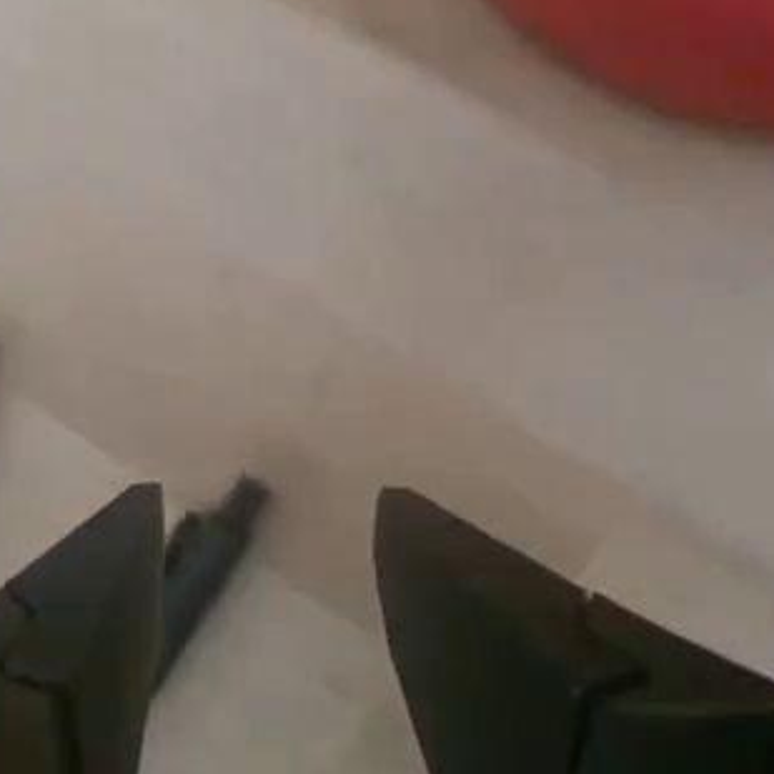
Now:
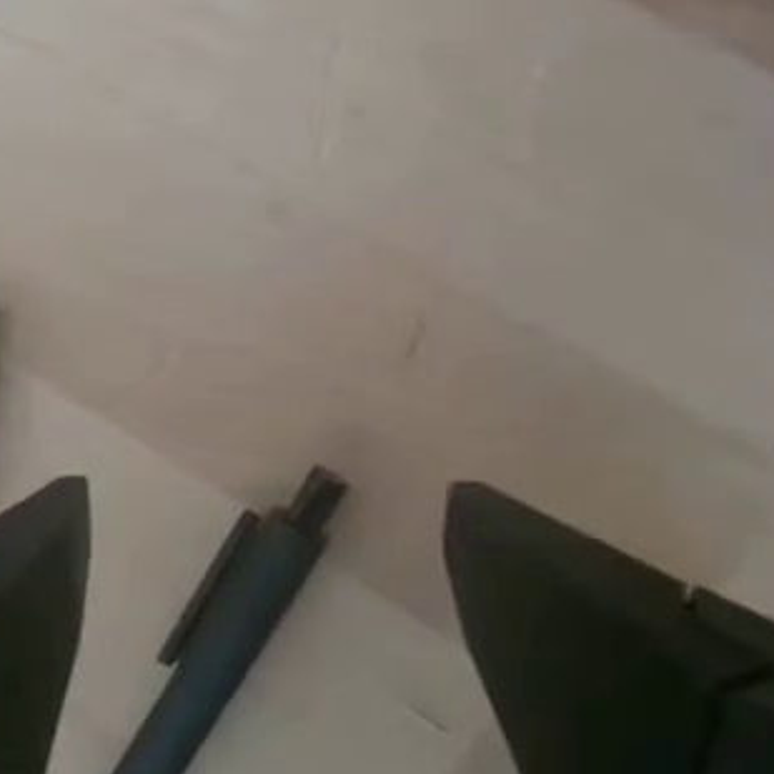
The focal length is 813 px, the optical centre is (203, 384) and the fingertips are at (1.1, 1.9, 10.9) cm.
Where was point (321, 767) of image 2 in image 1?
[247, 730]
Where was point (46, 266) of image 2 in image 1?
[31, 306]
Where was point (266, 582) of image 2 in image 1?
[201, 571]
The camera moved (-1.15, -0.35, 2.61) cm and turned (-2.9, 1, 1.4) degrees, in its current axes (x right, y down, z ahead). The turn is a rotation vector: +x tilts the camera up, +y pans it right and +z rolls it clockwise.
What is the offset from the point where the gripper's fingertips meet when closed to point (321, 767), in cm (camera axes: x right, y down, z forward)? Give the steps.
Match in image 1: (247, 730)
Lens distortion: small
Corrected for the turn = (247, 730) rotated by (2.9, -1, -1.4) degrees = (240, 681)
Parallax in y = 681 - 767 = -86 px
Pixels from centre = 681 - 384 = 297 px
Depth = (focal length * move down - pixels from centre * move ahead) / parallax = (813 * (-0.35) - 297 * 2.61) / (-86) = (-284.55 - 775.17) / (-86) = -1059.72 / (-86) = 12.3 cm
Right of the camera = (x - centre x) * depth / focal length = (321 - 203) * 12.3 / 813 = 1.8 cm
Down from the camera = (y - centre y) * depth / focal length = (767 - 384) * 12.3 / 813 = 5.8 cm
From the fingertips = (right, down, depth) - fingertips = (1.8, 5.8, 12.3) - (1.1, 1.9, 10.9) = (0.7, 3.9, 1.4) cm
Between the fingers? no
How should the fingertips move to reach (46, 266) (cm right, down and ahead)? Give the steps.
Match in image 1: (31, 306)
Lens distortion: small
Corrected for the turn = (31, 306) rotated by (2.9, -1, -1.4) degrees = (13, 268)
Parallax in x = 13 - 46 = -33 px
Pixels from centre = 13 - 203 = -190 px
Depth = (focal length * move right - pixels from centre * move ahead) / parallax = (813 * (-1.15) - (-190) * 2.61) / (-33) = (-934.95 - (-495.9)) / (-33) = -439.05 / (-33) = 13.3 cm
Right of the camera = (x - centre x) * depth / focal length = (46 - 203) * 13.3 / 813 = -2.6 cm
Down from the camera = (y - centre y) * depth / focal length = (266 - 384) * 13.3 / 813 = -1.9 cm
From the fingertips = (right, down, depth) - fingertips = (-2.6, -1.9, 13.3) - (1.1, 1.9, 10.9) = (-3.7, -3.8, 2.4) cm
Between the fingers? no
